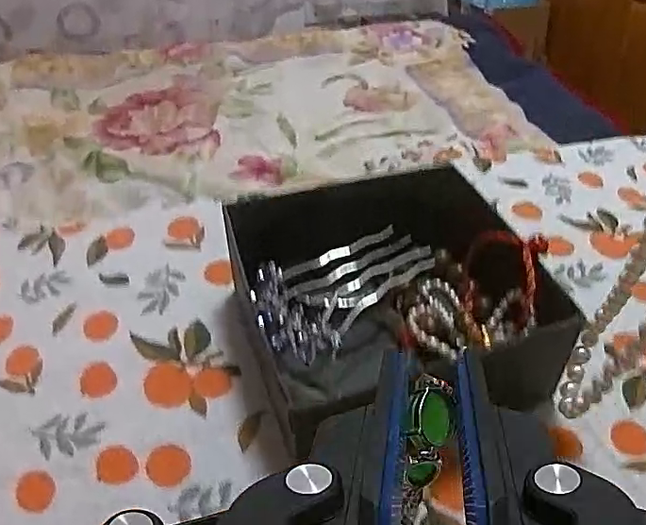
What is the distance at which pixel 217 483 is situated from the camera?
23.3 centimetres

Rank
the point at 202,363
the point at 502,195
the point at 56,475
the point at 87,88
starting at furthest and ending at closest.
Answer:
1. the point at 87,88
2. the point at 502,195
3. the point at 202,363
4. the point at 56,475

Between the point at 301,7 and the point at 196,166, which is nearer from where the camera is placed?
the point at 196,166

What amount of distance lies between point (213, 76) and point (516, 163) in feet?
3.136

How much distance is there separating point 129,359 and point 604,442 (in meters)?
0.235

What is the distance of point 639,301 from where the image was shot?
0.306 metres

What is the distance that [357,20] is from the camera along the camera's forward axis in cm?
212.2

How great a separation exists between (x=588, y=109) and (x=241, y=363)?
106.3 centimetres

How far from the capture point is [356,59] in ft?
4.235

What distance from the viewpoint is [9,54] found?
1.802 meters

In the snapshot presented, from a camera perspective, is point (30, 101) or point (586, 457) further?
point (30, 101)

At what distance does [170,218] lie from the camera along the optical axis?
1.220ft

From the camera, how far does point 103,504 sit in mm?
223

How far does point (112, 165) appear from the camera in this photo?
37.47 inches

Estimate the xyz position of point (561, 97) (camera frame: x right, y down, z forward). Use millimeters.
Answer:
(503, -352, 1129)

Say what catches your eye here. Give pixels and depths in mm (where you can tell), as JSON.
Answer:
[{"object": "red cord bracelet", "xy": [509, 261]}, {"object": "open black rectangular box", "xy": [533, 344], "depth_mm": 220}]

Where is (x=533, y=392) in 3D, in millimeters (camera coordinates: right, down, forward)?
(93, 60, 247)

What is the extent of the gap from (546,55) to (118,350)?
1.980m
